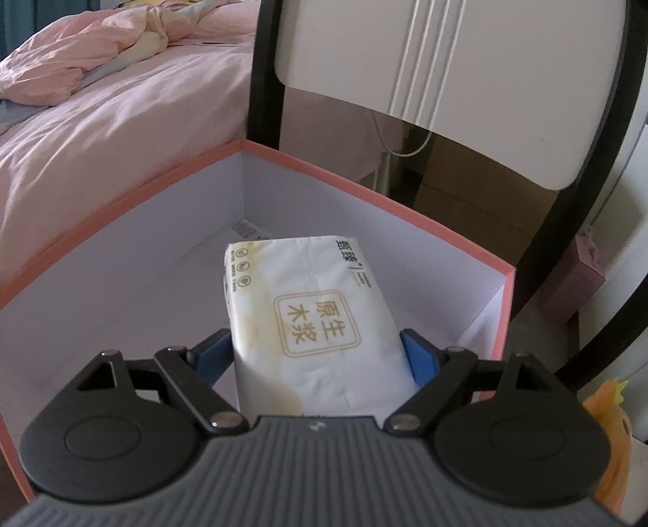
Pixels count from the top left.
What's the distance from my viewpoint to the box at (365, 190) in centimetres? Return JSON.
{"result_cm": 25.5}
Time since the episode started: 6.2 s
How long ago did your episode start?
6.2 seconds ago
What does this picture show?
It shows a gripper with a white packet between its fingers over an open pink-rimmed box, beside a bed with pink bedding.
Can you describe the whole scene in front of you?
My gripper's two blue-padded fingers are on either side of a white plastic packet with gold Chinese characters, over an open white box with a pink rim. Behind the box are a bed with pink bedding and a white panel in a black frame, which looks like the back of a chair. Brown box-like shapes and a small pink container are further back, and part of an orange plush-looking object shows at the right.
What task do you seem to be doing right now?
I seem to be moving a white packet with gold Chinese lettering into or out of a white box with a pink rim.
